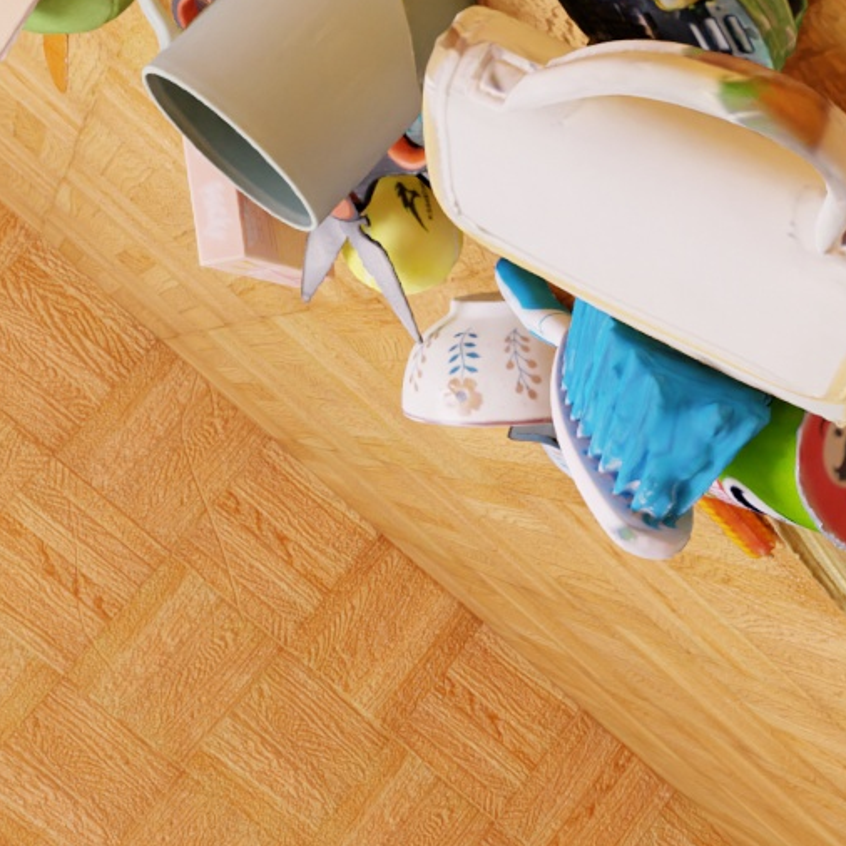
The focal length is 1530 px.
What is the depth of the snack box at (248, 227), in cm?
81.9
